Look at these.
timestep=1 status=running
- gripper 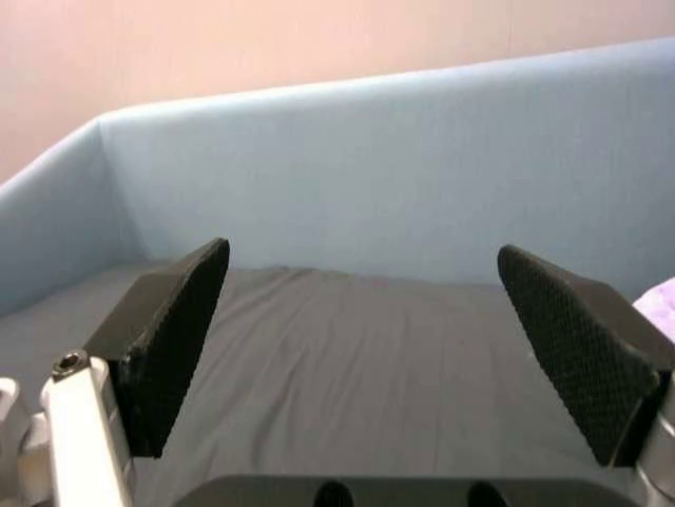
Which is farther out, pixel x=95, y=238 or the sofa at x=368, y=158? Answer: pixel x=95, y=238
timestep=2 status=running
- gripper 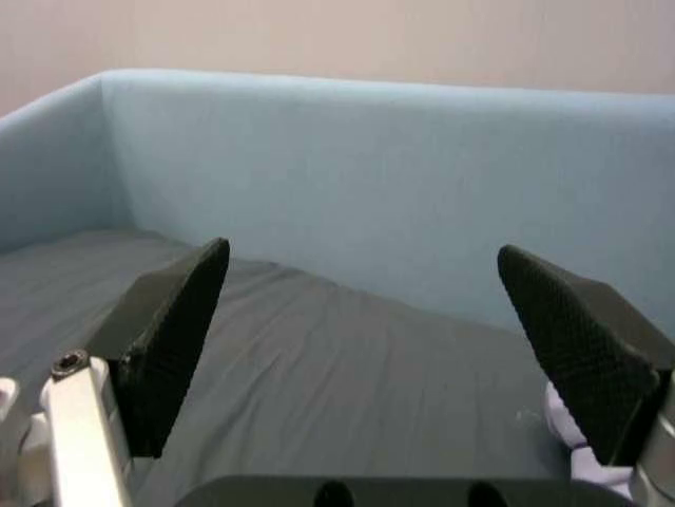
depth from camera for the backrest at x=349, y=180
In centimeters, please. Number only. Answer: 64.9
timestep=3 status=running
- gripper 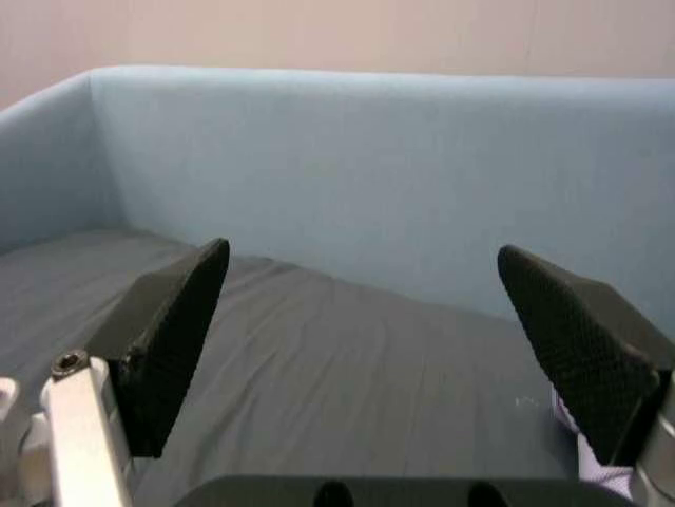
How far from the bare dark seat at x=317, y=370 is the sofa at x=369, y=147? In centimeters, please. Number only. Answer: 31.5
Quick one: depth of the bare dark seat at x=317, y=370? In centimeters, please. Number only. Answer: 45.7
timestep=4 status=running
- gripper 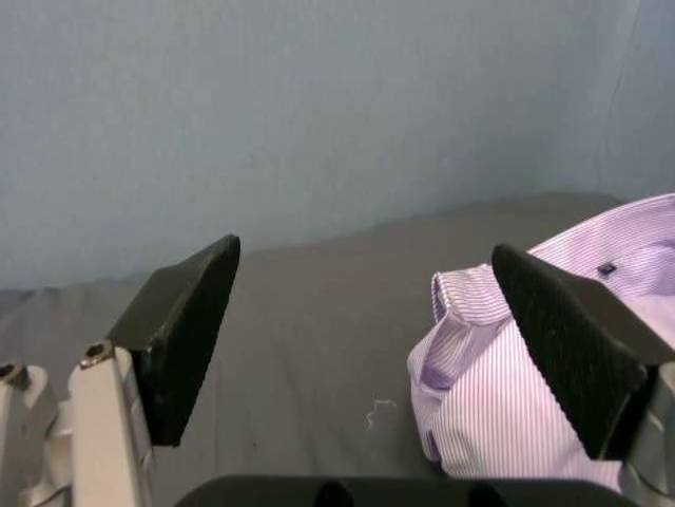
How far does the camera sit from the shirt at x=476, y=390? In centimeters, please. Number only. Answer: 19.3
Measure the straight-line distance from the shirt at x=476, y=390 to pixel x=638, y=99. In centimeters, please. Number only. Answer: 66.3
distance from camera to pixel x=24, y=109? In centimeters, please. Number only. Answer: 40.5
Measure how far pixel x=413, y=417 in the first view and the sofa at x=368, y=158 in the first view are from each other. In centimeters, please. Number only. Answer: 39.0
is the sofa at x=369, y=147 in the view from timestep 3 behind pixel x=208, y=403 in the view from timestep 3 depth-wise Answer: Yes
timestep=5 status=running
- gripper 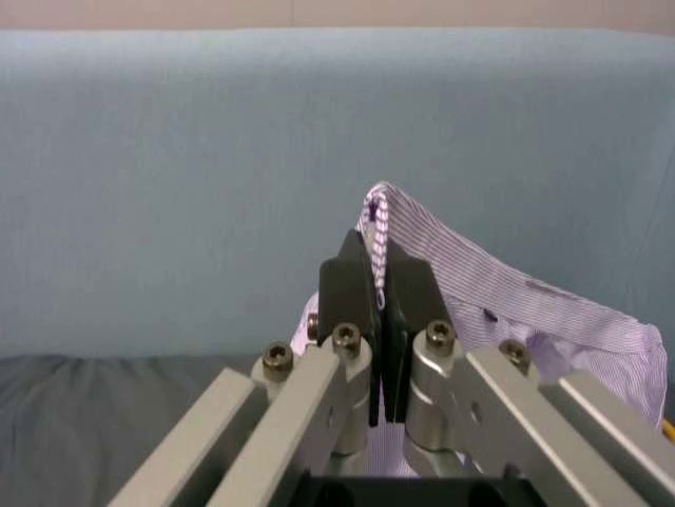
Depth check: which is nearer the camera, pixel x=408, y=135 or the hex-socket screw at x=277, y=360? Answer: hex-socket screw at x=277, y=360
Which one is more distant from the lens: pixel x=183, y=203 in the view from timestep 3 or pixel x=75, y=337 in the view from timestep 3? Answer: pixel x=183, y=203 in the view from timestep 3
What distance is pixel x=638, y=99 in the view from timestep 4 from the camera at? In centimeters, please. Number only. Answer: 59.6
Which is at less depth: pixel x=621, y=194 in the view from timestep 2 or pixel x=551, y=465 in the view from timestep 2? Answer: pixel x=551, y=465 in the view from timestep 2
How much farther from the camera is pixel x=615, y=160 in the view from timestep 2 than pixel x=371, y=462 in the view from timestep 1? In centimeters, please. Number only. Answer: 9.9
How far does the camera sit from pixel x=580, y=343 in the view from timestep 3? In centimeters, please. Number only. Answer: 8.7
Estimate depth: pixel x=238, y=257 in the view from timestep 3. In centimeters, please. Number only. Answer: 71.4
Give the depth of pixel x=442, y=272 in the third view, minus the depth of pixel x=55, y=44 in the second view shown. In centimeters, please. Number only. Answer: -50.2
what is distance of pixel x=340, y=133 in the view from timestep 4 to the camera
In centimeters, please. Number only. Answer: 52.1
